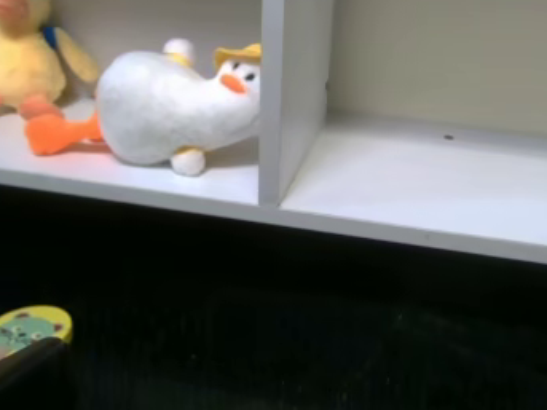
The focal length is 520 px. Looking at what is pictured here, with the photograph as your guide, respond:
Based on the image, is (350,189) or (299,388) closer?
(299,388)

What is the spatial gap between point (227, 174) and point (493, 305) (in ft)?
0.714

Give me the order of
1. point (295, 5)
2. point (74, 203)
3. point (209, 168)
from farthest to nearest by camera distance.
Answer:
point (74, 203)
point (209, 168)
point (295, 5)

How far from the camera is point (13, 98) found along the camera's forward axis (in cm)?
44.2

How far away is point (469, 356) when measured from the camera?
33.3 cm

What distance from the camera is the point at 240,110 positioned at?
1.123ft

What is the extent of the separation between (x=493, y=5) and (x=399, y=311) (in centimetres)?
25.9

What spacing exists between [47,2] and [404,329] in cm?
39.2

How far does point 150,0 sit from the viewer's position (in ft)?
1.488

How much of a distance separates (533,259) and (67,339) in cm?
29.2

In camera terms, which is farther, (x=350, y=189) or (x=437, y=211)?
(x=350, y=189)

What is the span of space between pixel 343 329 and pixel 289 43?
0.192m

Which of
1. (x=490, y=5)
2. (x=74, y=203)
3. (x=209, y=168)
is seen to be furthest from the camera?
(x=74, y=203)

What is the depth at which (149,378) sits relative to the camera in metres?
0.324

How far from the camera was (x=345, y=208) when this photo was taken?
0.329 meters

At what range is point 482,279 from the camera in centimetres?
40.4

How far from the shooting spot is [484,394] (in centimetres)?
30.6

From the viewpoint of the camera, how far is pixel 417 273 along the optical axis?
0.412 m

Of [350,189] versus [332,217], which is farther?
[350,189]

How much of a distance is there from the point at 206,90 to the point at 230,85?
0.052 feet

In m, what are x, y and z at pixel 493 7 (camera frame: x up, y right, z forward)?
(0.162, 0.180, 0.408)

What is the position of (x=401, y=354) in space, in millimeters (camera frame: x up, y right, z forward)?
(-98, 84, 336)

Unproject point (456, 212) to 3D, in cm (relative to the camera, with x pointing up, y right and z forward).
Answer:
(-0.5, 11.7, 32.4)
